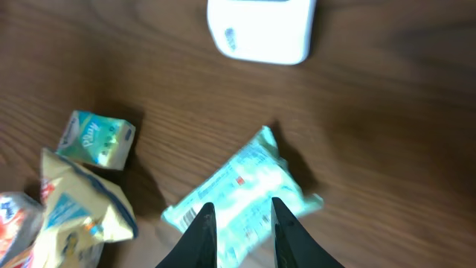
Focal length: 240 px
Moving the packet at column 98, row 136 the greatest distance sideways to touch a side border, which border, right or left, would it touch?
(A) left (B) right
B
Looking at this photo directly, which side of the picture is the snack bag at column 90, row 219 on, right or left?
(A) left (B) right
A
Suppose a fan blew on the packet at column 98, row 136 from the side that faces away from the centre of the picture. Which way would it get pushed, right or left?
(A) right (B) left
A
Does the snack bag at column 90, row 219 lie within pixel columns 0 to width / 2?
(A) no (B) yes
B
